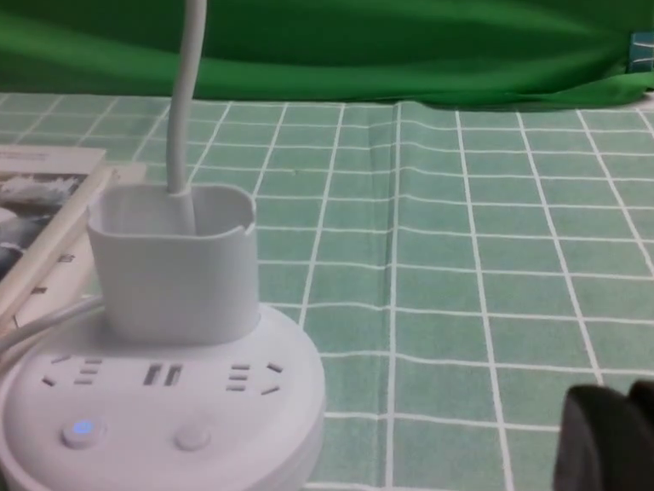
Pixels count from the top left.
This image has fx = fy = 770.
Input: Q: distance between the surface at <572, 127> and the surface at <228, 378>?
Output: Roughly 379 millimetres
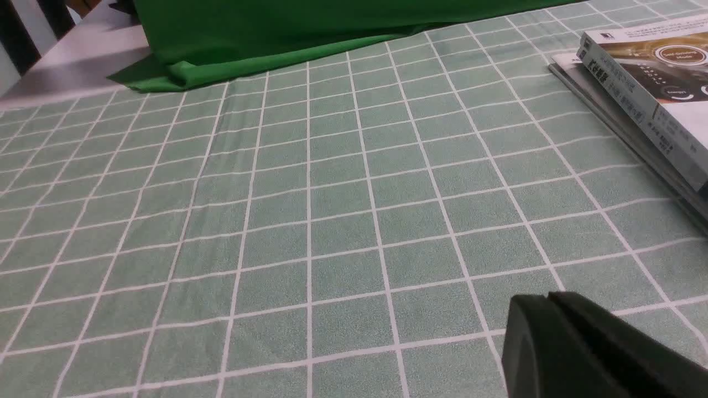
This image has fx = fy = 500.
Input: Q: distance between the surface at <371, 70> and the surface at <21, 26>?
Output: Roughly 776 millimetres
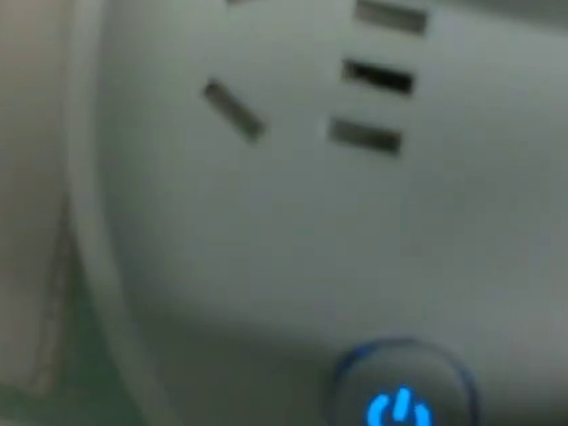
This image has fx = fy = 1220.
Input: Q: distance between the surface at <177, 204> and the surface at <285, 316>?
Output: Roughly 17 millimetres
